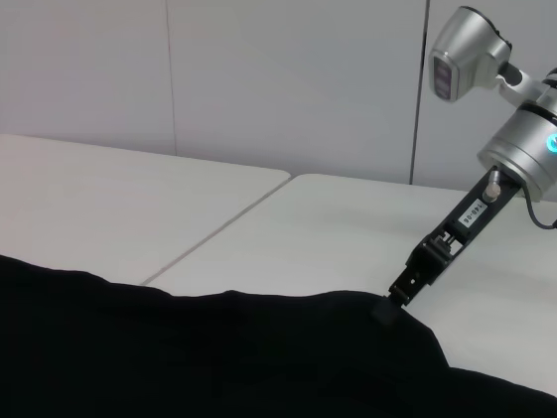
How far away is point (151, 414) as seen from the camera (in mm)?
384

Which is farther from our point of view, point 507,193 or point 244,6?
point 244,6

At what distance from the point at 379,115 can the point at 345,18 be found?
141 millimetres

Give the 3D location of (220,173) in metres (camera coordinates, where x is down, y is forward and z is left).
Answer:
(-0.053, 0.894, 0.085)

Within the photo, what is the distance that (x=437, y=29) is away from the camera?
0.80 meters

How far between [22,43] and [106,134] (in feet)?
0.65

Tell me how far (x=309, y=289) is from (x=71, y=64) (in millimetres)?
649

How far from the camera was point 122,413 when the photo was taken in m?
0.39

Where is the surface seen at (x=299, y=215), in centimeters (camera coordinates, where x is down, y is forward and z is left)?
(0.8, 73.3, -2.5)

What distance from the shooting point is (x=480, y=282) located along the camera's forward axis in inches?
22.42

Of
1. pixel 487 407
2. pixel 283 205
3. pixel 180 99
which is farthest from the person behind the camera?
pixel 180 99

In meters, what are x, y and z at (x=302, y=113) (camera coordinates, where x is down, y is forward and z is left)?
(-0.141, 0.895, -0.035)

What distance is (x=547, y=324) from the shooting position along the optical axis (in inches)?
19.65

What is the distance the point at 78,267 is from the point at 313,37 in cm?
46.3

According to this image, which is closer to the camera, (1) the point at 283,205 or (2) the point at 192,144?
(1) the point at 283,205

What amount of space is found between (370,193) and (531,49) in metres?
0.27

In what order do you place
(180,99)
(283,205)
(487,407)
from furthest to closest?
(180,99), (283,205), (487,407)

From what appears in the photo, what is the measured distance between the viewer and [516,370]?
1.436 feet

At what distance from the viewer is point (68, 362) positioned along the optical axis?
1.442 ft

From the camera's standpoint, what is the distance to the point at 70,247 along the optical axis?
637 millimetres

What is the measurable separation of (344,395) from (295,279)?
0.19 m

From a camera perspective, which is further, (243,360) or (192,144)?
(192,144)

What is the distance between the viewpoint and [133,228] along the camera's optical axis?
68.7 centimetres
